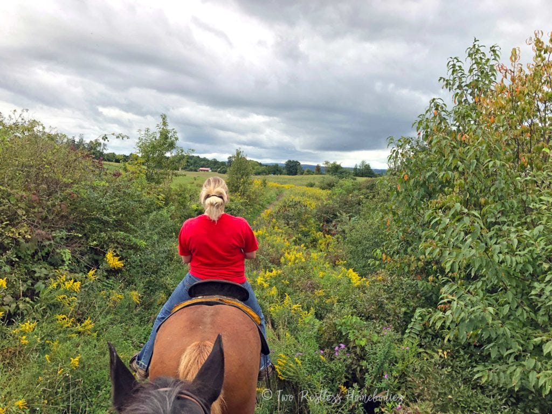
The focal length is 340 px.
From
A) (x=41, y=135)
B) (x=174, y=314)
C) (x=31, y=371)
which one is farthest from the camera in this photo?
(x=41, y=135)

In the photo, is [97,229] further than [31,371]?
Yes

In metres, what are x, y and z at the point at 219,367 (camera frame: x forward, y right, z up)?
(1.99, -0.34, -0.95)

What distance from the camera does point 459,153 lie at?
4094 millimetres

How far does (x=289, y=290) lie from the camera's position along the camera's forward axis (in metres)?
7.62

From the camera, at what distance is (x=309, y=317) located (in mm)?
5707

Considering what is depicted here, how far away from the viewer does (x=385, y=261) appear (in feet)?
21.2

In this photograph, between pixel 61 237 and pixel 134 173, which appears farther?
pixel 134 173

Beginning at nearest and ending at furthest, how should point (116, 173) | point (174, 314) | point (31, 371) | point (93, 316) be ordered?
point (174, 314) < point (31, 371) < point (93, 316) < point (116, 173)

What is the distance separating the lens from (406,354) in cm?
434

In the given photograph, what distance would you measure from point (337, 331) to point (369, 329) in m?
0.49

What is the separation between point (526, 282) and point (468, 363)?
128 cm

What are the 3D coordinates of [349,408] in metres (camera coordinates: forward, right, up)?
(4.02, 0.88, -2.40)

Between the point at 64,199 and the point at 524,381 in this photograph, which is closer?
the point at 524,381

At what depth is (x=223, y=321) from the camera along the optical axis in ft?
9.09

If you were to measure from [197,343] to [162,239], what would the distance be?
6.39 metres

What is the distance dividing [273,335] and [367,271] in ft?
15.5

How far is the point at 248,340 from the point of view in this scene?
112 inches

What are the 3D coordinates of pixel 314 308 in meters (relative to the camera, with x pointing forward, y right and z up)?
(6.61, 0.76, -1.99)

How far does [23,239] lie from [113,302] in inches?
67.2

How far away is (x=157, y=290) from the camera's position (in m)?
6.89

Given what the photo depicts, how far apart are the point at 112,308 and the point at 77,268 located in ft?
3.55

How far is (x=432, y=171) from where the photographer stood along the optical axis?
4.69m
